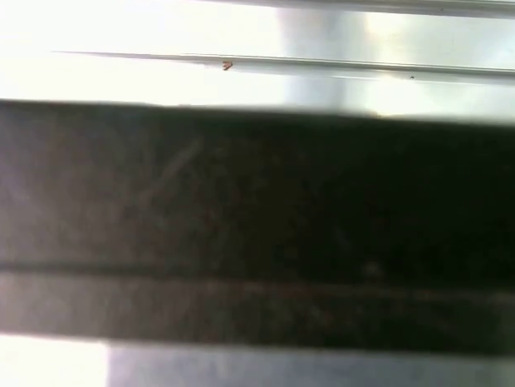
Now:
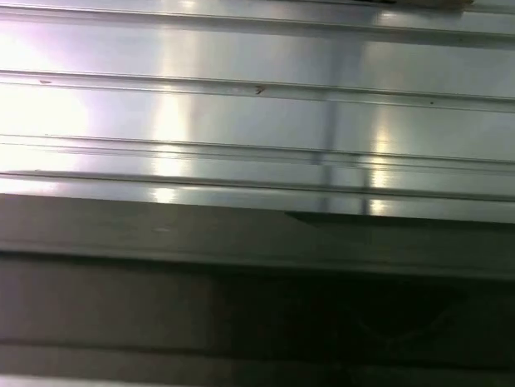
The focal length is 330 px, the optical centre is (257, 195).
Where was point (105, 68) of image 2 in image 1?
[62, 43]
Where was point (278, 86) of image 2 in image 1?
[247, 61]
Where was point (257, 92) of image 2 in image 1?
[225, 68]
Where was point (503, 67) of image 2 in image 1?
[488, 37]
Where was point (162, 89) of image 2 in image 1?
[123, 65]
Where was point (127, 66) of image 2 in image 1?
[86, 40]
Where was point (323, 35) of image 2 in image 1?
[294, 5]
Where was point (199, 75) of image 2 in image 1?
[162, 49]
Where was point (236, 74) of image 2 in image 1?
[201, 48]
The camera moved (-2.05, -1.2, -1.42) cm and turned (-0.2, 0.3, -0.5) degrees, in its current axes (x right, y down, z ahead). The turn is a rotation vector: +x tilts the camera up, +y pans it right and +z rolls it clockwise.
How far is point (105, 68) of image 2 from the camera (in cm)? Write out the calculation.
Match in image 1: (62, 43)
Lens distortion: small
With the camera's turn undone = (62, 43) rotated by (0.2, -0.3, 0.5) degrees = (61, 39)
Shift in x = 61 - 105 = -44 px
Pixels from centre = 61 - 257 = -196 px
Depth = (focal length · move right - pixels from centre · move ahead) / shift = (330 · (-2.05) - (-196) · (-1.42)) / (-44) = (-676.5 - 278.32) / (-44) = -954.82 / (-44) = 21.7 cm
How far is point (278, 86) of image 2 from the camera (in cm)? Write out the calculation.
Match in image 1: (247, 61)
Lens distortion: small
With the camera's turn undone = (247, 61) rotated by (0.2, -0.3, 0.5) degrees = (246, 60)
Shift in x = 246 - 278 = -32 px
Pixels from centre = 246 - 257 = -11 px
Depth = (focal length · move right - pixels from centre · move ahead) / shift = (330 · (-2.05) - (-11) · (-1.42)) / (-32) = (-676.5 - 15.62) / (-32) = -692.12 / (-32) = 21.6 cm
